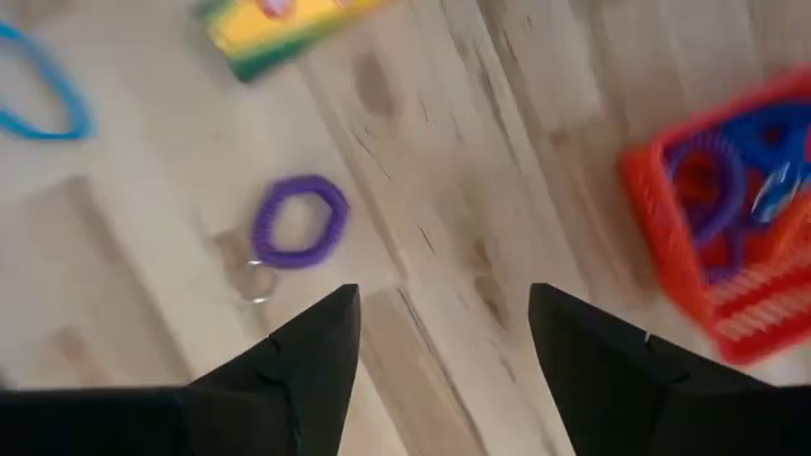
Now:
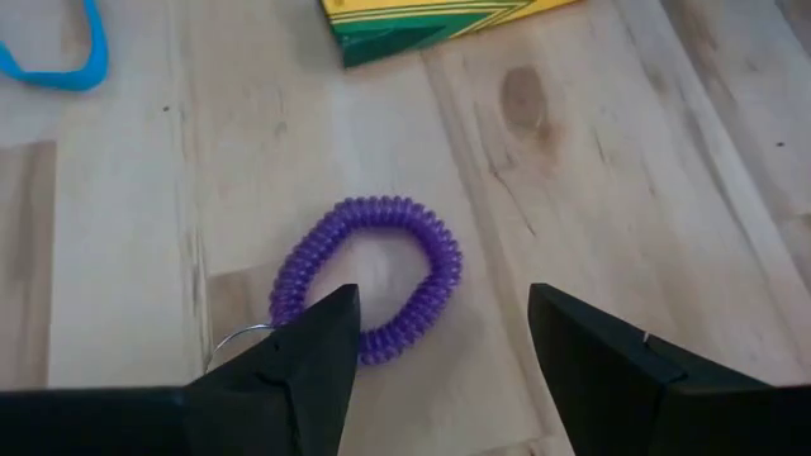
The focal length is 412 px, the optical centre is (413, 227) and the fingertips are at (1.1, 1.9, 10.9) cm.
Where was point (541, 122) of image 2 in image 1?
[385, 98]
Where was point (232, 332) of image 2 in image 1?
[235, 263]
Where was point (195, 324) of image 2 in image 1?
[214, 262]
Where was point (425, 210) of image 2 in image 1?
[324, 181]
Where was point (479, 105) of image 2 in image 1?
[342, 94]
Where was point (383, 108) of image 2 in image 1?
[279, 109]
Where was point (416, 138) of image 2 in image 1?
[305, 128]
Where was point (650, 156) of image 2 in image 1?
[457, 108]
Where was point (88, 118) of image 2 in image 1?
[93, 154]
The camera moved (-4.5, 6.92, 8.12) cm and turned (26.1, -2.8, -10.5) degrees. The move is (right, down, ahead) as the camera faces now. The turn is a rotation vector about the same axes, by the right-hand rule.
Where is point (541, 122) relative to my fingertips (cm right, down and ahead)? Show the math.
In image 1: (385, 98)
Lens distortion: small
Corrected for the turn = (385, 98) rotated by (-26.1, 2.8, 10.5) degrees = (412, 288)
Shift in y = 288 - 122 = 166 px
Pixels from centre = 288 - 227 = 61 px
Depth = (focal length * move down - pixels from centre * move ahead) / shift = (412 * 6.92 - 61 * 8.12) / 166 = (2851.04 - 495.32) / 166 = 2355.72 / 166 = 14.2 cm
Right of the camera = (x - centre x) * depth / focal length = (541 - 413) * 14.2 / 412 = 4.4 cm
Down from the camera = (y - centre y) * depth / focal length = (122 - 227) * 14.2 / 412 = -3.6 cm
Offset = (right, down, depth) - fingertips = (4.4, -3.6, 14.2) - (1.1, 1.9, 10.9) = (3.3, -5.5, 3.3) cm
Between the fingers? no
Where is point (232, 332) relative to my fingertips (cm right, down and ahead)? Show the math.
In image 1: (235, 263)
Lens distortion: small
Corrected for the turn = (235, 263) rotated by (-26.1, 2.8, 10.5) degrees = (213, 432)
Shift in y = 432 - 332 = 100 px
Pixels from centre = 432 - 227 = 205 px
Depth = (focal length * move down - pixels from centre * move ahead) / shift = (412 * 6.92 - 205 * 8.12) / 100 = (2851.04 - 1664.6) / 100 = 1186.44 / 100 = 11.9 cm
Right of the camera = (x - centre x) * depth / focal length = (232 - 413) * 11.9 / 412 = -5.2 cm
Down from the camera = (y - centre y) * depth / focal length = (332 - 227) * 11.9 / 412 = 3.0 cm
Offset = (right, down, depth) - fingertips = (-5.2, 3.0, 11.9) - (1.1, 1.9, 10.9) = (-6.3, 1.1, 1.0) cm
Between the fingers? no
